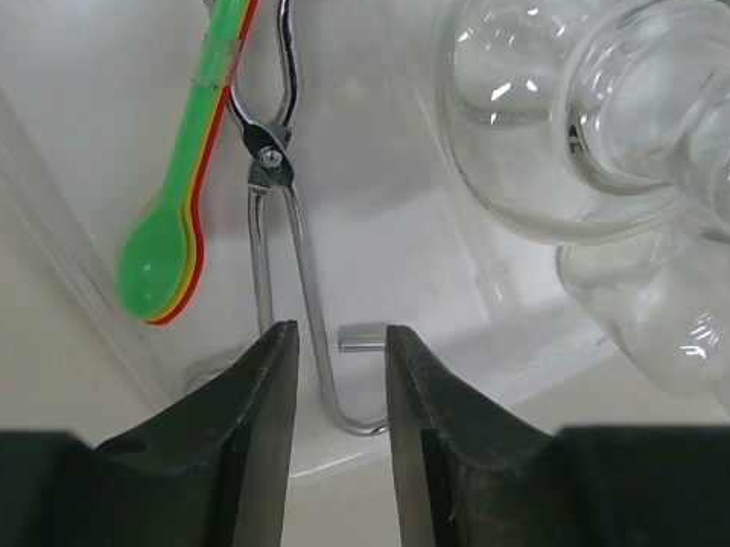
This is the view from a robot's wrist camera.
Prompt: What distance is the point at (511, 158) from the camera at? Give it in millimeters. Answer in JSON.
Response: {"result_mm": 126}

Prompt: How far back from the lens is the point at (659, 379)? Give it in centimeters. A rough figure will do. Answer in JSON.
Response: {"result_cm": 17}

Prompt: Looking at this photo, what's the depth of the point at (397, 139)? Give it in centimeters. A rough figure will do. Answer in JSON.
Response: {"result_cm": 17}

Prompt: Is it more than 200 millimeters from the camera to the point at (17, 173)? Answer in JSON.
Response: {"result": false}

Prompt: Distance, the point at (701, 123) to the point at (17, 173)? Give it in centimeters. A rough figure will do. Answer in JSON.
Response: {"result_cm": 16}

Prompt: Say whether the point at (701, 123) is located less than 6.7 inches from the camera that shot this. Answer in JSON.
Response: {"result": true}

